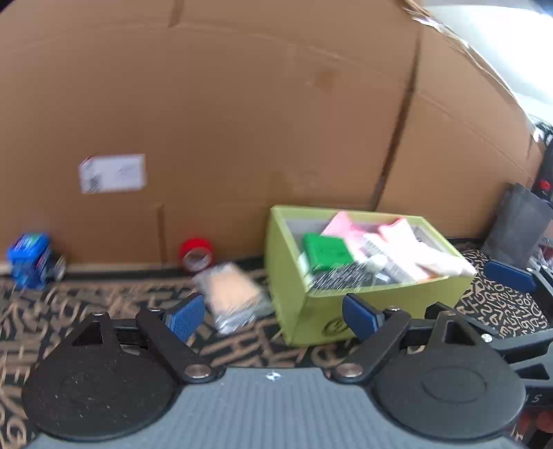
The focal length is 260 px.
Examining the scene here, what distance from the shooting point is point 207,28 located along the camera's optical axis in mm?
212

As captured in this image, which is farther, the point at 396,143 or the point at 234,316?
the point at 396,143

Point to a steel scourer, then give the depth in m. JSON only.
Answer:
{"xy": [339, 276], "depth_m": 0.264}

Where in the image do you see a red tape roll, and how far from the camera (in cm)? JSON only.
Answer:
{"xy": [196, 254], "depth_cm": 35.0}

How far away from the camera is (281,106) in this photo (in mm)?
297

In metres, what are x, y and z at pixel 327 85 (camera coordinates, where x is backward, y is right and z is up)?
(-0.297, 0.072, 0.198)

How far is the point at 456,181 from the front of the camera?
0.481 meters

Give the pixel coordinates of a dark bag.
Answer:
(522, 221)

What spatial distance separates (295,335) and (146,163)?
0.263 meters

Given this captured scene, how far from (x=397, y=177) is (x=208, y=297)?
0.372 meters

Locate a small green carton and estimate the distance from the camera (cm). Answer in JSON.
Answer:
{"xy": [327, 254], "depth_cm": 31.5}

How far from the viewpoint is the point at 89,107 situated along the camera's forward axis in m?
0.214

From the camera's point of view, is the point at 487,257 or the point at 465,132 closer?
the point at 465,132

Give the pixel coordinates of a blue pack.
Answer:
(29, 257)

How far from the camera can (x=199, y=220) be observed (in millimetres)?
347

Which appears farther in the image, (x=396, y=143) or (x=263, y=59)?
(x=396, y=143)

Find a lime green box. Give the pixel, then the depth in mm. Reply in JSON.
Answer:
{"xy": [294, 276], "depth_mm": 250}

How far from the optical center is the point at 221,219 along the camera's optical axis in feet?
1.169

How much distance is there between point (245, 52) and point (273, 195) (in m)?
0.200

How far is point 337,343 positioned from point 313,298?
0.094m

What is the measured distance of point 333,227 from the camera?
36.9 centimetres

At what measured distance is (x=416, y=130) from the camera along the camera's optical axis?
1.226 ft

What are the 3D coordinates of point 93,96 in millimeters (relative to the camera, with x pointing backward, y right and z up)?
(-209, -206, 157)
